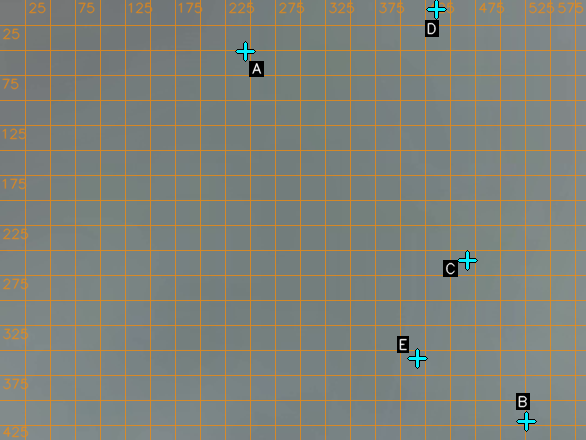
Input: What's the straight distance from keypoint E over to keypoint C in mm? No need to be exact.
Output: 19 mm.
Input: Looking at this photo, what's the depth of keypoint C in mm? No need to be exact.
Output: 230 mm.
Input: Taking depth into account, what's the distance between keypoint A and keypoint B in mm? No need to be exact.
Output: 83 mm.
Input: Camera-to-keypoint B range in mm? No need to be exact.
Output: 223 mm.
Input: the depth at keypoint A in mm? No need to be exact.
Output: 242 mm.
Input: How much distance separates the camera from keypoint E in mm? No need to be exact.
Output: 227 mm.
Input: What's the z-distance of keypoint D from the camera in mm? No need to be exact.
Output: 241 mm.
